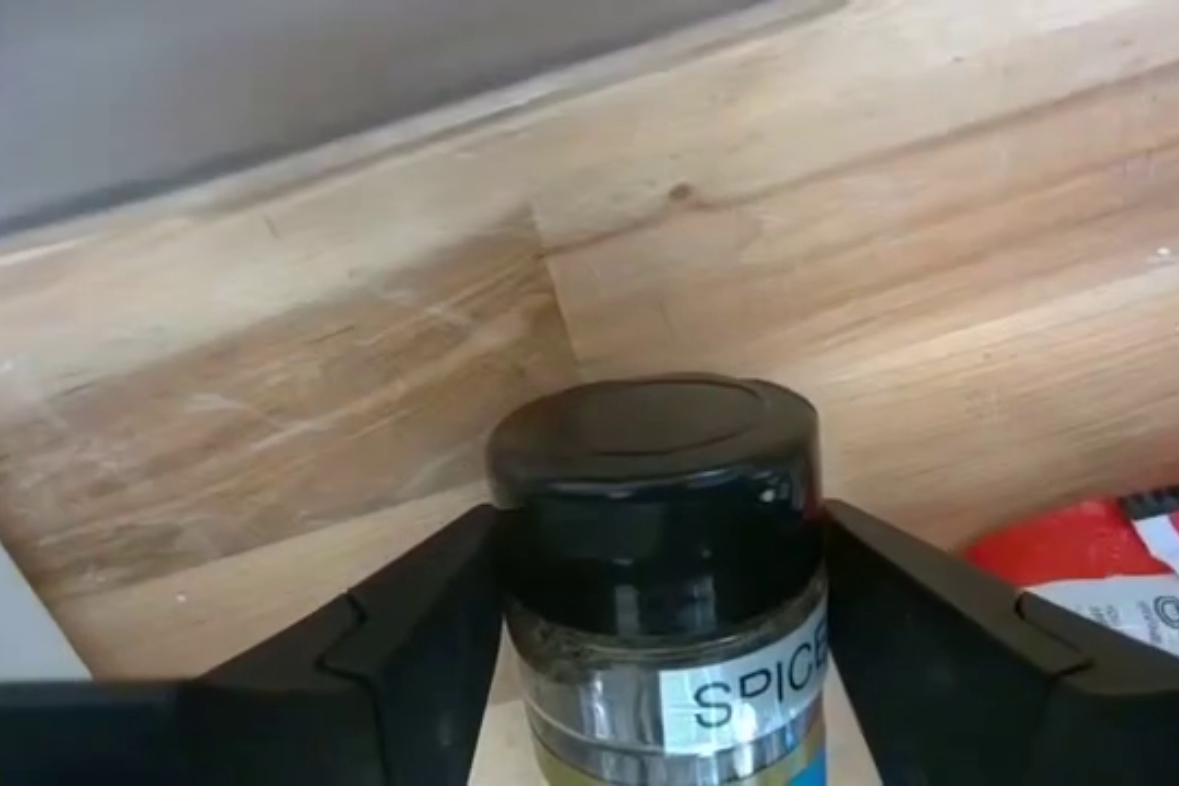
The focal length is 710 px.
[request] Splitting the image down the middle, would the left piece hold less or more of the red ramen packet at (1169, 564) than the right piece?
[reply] less
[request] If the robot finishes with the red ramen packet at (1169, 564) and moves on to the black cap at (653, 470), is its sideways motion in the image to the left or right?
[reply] left
